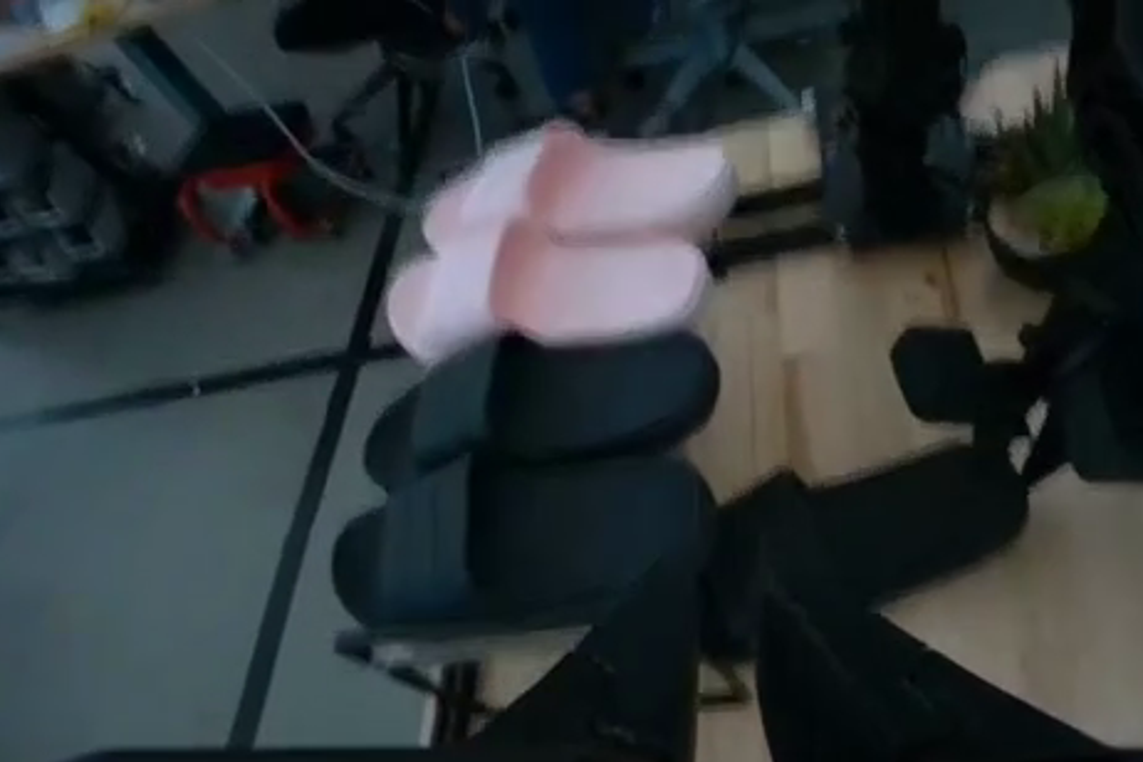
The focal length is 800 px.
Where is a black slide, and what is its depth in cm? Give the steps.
Pixel: (525, 404)
Edge pixels: (374, 424), (719, 374)
Span in the image = sqrt((719 - 374)^2 + (424 - 374)^2) = 349 px
Real span: about 21.8 cm
Distance = focal length * real span / span in the image = 800 * 21.8 / 349 = 50.0 cm
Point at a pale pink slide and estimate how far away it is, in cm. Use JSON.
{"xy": [607, 189], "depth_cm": 59.4}
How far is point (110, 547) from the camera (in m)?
2.174
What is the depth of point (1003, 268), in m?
0.644
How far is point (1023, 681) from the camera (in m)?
0.494
